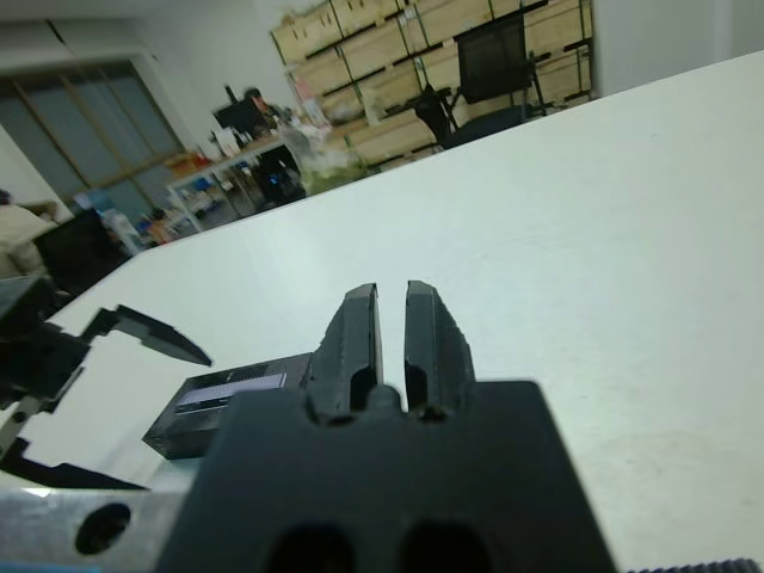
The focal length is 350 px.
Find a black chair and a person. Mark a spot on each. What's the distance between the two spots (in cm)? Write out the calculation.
Black chair: at (496, 66), depth: about 204.1 cm
Person: at (257, 109), depth: about 343.5 cm
Offset across the image: about 199.2 cm
Depth offset = 343.5 - 204.1 = 139.4 cm
Straight-line distance = sqrt(offset across the image^2 + depth offset^2) = sqrt(199.2^2 + 139.4^2) = 243.1 cm
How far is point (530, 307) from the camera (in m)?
0.238
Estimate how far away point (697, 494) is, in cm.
12.6
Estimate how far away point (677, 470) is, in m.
0.135
